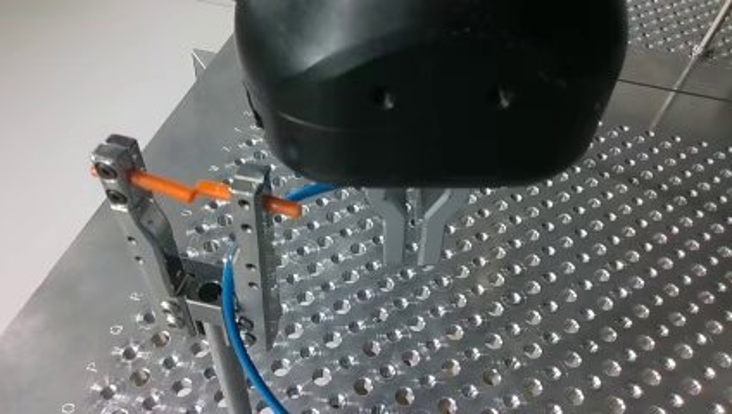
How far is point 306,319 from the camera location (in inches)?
10.61

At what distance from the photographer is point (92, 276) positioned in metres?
0.28

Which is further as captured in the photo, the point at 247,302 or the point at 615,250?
the point at 615,250

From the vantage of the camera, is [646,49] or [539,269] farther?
[646,49]

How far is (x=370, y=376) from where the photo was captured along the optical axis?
0.827 feet

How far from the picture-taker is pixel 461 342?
269mm

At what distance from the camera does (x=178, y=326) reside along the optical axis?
0.14 m

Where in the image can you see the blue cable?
(233, 328)

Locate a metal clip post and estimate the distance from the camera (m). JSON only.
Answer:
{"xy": [254, 250], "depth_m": 0.107}

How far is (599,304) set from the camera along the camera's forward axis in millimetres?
292

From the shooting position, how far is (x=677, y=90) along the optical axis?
44.6cm

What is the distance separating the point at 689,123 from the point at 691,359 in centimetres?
22.2

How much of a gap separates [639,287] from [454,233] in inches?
4.27

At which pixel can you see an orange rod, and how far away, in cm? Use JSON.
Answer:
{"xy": [163, 185], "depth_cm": 10.2}

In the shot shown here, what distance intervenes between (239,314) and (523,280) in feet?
0.68

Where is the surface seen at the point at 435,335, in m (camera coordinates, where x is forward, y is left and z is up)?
(0.270, -0.034, -0.060)

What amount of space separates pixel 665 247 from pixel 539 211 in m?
0.08

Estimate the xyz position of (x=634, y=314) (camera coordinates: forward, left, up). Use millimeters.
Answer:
(290, -145, -53)

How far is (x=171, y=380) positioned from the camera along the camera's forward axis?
0.798 ft

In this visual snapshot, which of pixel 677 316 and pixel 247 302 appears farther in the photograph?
pixel 677 316
